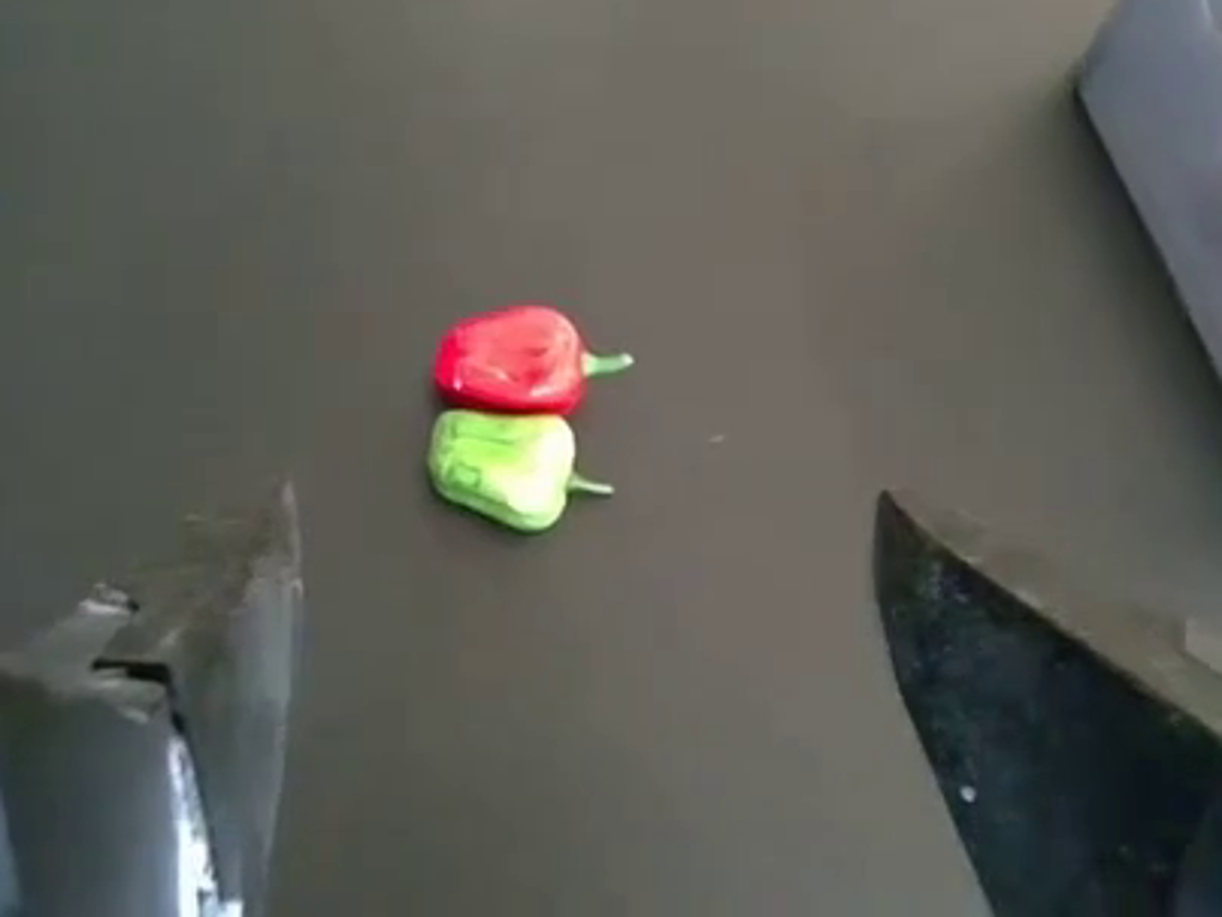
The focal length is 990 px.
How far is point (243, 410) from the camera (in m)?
0.264
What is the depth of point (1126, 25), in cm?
30.2
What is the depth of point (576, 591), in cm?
25.0
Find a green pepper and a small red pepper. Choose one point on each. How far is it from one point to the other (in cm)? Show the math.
Green pepper: at (500, 458), depth ≈ 24.4 cm
Small red pepper: at (512, 358), depth ≈ 25.3 cm
Gap across the image ≈ 2.5 cm
Depth gap = 25.3 - 24.4 = 0.9 cm
Distance = √(gap across the image² + depth gap²) = √(2.5² + 0.9²) = 2.7 cm
